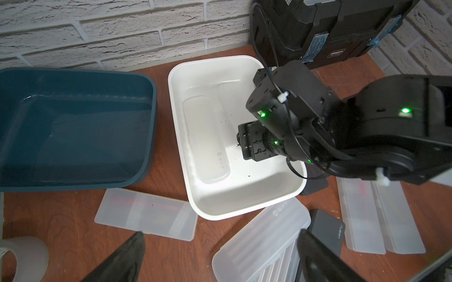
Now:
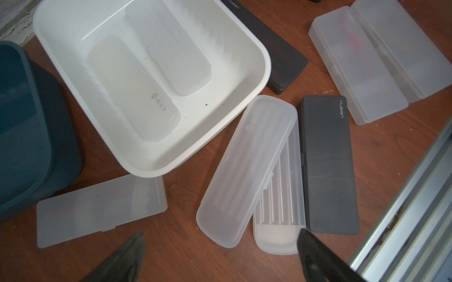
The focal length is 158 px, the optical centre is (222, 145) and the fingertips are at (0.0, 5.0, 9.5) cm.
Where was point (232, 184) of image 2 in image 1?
[247, 247]
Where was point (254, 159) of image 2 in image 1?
[269, 237]
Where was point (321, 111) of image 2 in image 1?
[326, 226]
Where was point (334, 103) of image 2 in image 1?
[336, 225]
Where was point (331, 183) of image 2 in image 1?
out of view
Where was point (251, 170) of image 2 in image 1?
[264, 243]
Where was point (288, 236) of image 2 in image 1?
out of view
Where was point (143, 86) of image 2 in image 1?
[213, 142]
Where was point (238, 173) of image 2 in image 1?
[254, 241]
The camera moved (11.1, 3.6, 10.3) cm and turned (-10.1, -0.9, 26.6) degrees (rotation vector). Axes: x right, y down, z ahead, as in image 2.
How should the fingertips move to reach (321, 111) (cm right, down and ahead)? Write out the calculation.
Same point in image 1: (326, 226)
Lens distortion: small, but non-square pixels can throw off triangulation
Depth by eye ~ 25.3 cm
Right of the camera ~ 15.9 cm
Down from the camera ~ -5.0 cm
From the fingertips = (right, down, depth) - fingertips = (15.9, -5.0, 25.3) - (0.0, 5.0, 9.5) = (15.9, -10.0, 15.8) cm
Between the fingers? no
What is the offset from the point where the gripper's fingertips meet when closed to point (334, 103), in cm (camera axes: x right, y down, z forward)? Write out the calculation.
Same point in image 1: (336, 225)
Lens distortion: small, but non-square pixels can throw off triangulation
Depth by eye ~ 25.5 cm
Right of the camera ~ 18.1 cm
Down from the camera ~ -6.4 cm
From the fingertips = (right, down, depth) - fingertips = (18.1, -6.4, 25.5) - (0.0, 5.0, 9.5) = (18.1, -11.4, 16.0) cm
Between the fingers? no
